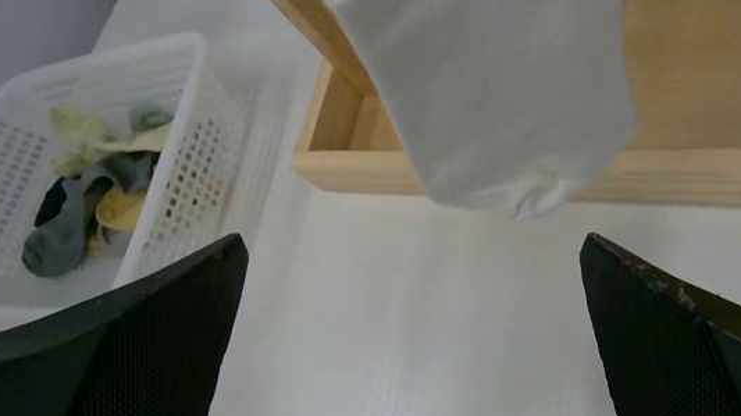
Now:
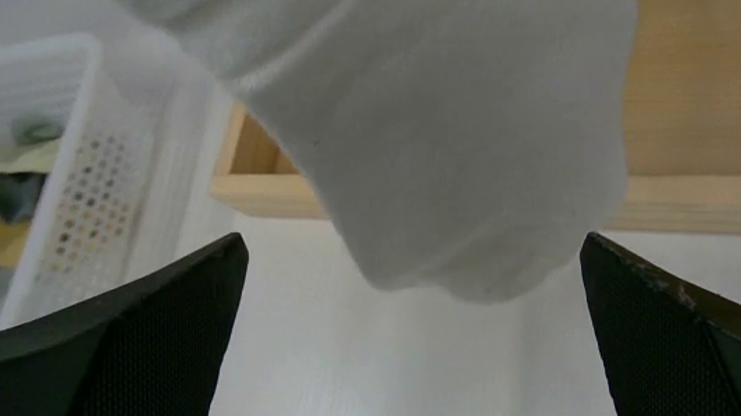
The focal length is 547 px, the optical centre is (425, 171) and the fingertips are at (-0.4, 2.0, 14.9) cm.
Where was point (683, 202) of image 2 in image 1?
[704, 172]
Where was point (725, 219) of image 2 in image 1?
out of view
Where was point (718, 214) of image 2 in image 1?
out of view
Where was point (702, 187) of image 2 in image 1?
[724, 158]
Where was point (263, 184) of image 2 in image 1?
[338, 159]
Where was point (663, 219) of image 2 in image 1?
[689, 191]
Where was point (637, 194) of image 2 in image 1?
[660, 165]
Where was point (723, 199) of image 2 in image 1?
out of view
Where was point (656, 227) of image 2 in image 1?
[686, 200]
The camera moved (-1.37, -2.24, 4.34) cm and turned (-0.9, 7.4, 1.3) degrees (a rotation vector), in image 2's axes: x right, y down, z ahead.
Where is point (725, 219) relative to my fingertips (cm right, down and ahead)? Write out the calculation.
Match in image 1: out of view, so can't triangulate
Depth by eye ≈ 28.5 cm
Right of the camera ≈ 15.8 cm
Down from the camera ≈ 2.5 cm
From the fingertips = (right, down, depth) - fingertips = (15.8, 2.5, 28.5) - (-0.4, 2.0, 14.9) = (16.2, 0.5, 13.6) cm
If I closed now, would that point be between the fingertips? no
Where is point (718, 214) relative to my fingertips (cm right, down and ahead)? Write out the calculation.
Match in image 1: out of view, so can't triangulate
Depth by eye ≈ 28.2 cm
Right of the camera ≈ 15.3 cm
Down from the camera ≈ 2.3 cm
From the fingertips = (right, down, depth) - fingertips = (15.3, 2.3, 28.2) - (-0.4, 2.0, 14.9) = (15.7, 0.3, 13.3) cm
If I closed now, would that point be between the fingertips? no
